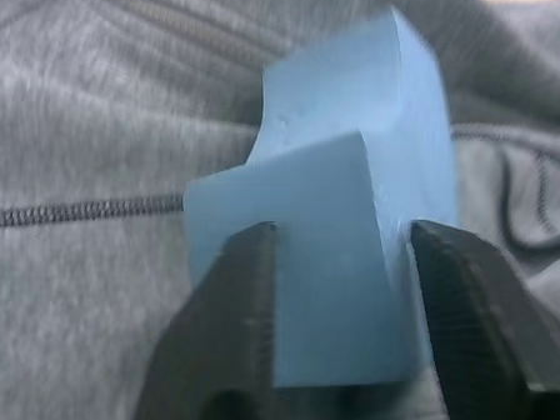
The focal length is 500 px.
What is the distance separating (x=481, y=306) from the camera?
0.227 ft

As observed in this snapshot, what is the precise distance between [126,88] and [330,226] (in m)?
0.11

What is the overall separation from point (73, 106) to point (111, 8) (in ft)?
0.19

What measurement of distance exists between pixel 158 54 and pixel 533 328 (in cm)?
16.8

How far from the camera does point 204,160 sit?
0.16m

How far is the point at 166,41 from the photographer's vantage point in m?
0.19

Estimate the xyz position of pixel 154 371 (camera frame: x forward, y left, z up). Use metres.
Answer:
(0.067, 0.017, -0.022)

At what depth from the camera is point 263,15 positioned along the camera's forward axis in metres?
0.19

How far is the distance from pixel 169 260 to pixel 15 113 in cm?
6.7

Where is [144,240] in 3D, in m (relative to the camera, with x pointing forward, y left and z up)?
(0.141, 0.038, -0.009)

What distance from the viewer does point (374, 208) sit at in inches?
3.78

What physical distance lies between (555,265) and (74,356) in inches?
5.25

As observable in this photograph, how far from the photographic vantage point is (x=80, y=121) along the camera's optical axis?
0.511 feet

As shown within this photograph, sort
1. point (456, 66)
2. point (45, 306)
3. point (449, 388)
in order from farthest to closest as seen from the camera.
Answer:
point (456, 66), point (45, 306), point (449, 388)

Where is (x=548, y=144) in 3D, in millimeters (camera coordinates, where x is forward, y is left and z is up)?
(193, -106, 26)

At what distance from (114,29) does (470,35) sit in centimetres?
14.8

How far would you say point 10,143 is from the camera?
5.75 inches

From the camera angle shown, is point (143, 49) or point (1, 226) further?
point (143, 49)

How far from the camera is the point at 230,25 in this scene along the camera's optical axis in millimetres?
192

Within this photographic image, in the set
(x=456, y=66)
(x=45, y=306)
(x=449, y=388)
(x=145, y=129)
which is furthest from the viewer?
(x=456, y=66)

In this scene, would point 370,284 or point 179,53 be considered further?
point 179,53

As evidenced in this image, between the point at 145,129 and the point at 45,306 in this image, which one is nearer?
the point at 45,306

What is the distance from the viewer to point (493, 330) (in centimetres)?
6.6
